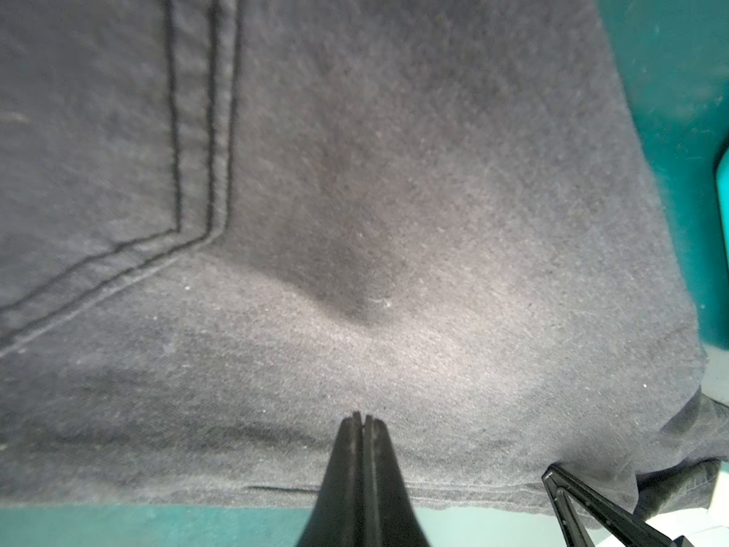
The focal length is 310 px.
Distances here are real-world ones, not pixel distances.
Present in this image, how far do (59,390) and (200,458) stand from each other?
6.0cm

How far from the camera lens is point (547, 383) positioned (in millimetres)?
165

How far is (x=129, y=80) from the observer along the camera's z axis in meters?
0.064

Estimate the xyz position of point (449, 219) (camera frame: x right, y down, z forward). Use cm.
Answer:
(2.8, -1.7, 10.3)

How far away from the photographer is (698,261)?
0.538 feet

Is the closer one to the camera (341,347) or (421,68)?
(421,68)

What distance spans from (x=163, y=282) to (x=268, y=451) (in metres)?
0.094

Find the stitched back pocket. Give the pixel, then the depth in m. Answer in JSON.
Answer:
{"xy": [74, 189], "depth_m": 0.070}

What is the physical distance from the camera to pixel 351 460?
7.8cm

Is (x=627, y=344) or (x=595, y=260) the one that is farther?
(x=627, y=344)

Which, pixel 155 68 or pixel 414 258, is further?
pixel 414 258

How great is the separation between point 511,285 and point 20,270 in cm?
14.9

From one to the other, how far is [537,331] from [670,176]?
8.2 cm

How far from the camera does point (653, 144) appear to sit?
0.385 ft

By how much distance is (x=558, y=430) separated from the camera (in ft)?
0.671

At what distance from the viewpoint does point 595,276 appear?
0.431 feet

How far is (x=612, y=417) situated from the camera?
0.720 feet

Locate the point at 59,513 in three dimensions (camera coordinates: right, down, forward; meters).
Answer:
(-0.121, 0.090, 0.124)
